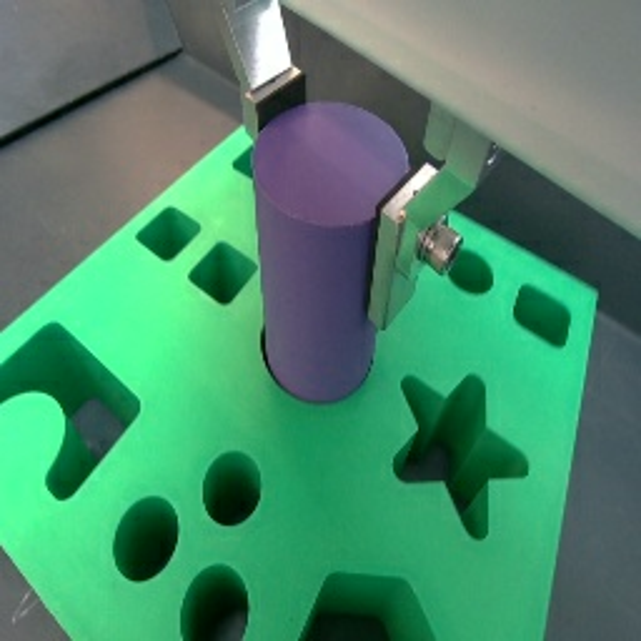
The spot at pixel (x=81, y=123) lies at a distance from the star @ (x=461, y=436) of about 365 mm.
Between the spot at pixel (x=507, y=459) and the spot at pixel (x=111, y=439), the one that lies farther from the camera is the spot at pixel (x=111, y=439).
The distance between the lens and the star @ (x=461, y=436) is 195 mm.
Between the spot at pixel (x=81, y=123) and the spot at pixel (x=118, y=482), the one lying at greater depth is the spot at pixel (x=81, y=123).
From the viewpoint of this photo, the spot at pixel (x=83, y=336) is 175 mm away.
The spot at pixel (x=579, y=529) lies at roughly 196 mm from the camera.
